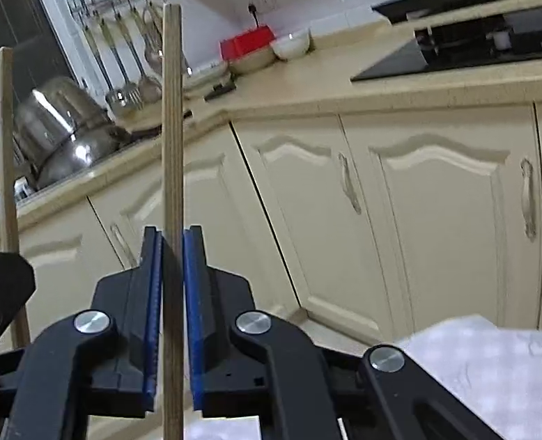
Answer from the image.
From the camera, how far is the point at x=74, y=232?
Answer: 0.952 m.
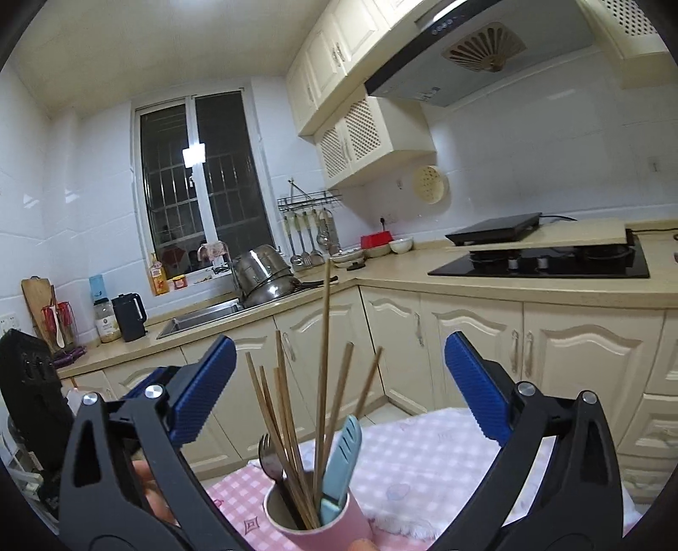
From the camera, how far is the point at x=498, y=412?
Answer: 0.062 m.
